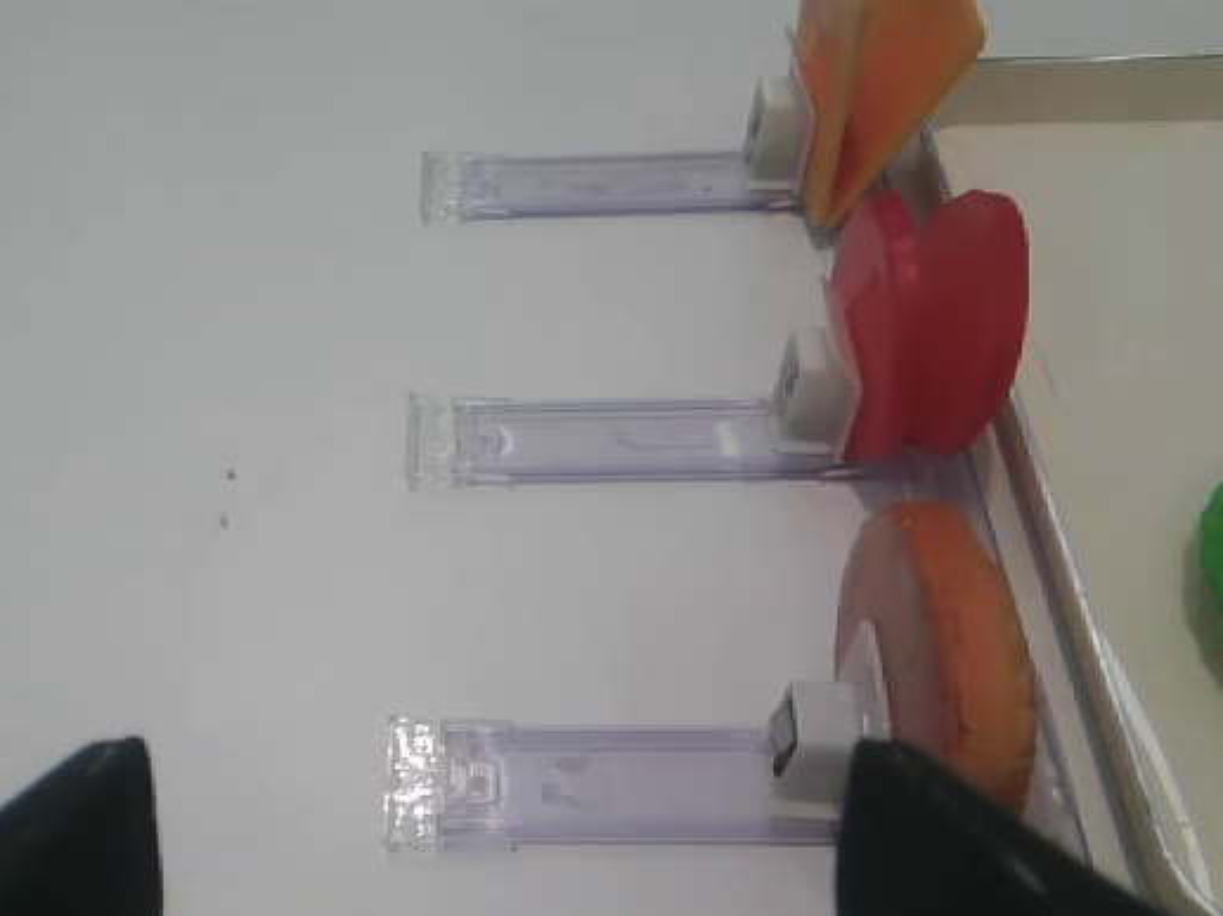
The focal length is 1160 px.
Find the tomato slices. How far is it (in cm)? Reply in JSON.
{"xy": [935, 320], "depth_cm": 34.0}
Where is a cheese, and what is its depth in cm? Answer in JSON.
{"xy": [881, 72], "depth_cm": 41.9}
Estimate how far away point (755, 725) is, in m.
0.34
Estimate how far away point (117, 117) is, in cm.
53.1
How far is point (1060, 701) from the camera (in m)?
0.34
